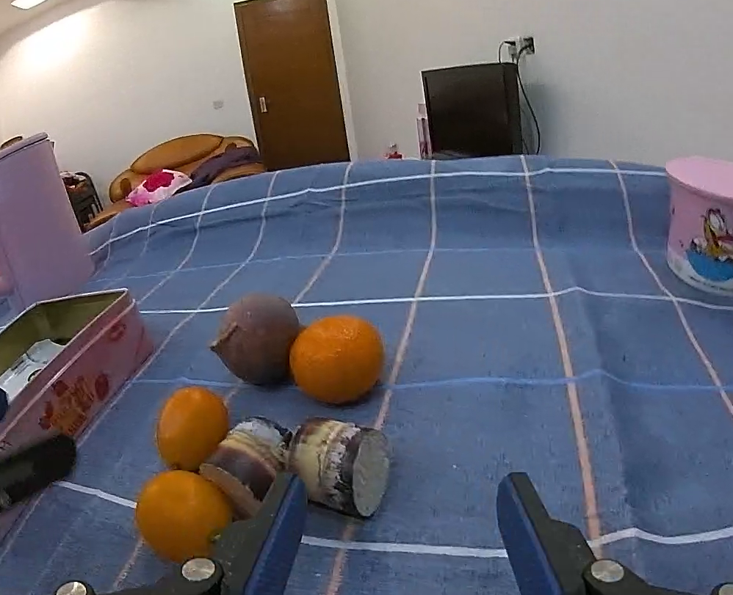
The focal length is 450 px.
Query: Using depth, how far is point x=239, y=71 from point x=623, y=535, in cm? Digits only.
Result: 458.4
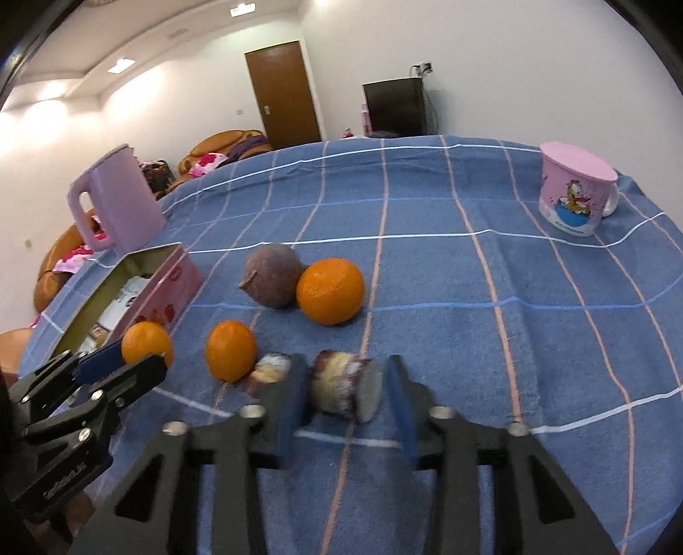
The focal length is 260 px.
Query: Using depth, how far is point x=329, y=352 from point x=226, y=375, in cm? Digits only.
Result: 7.1
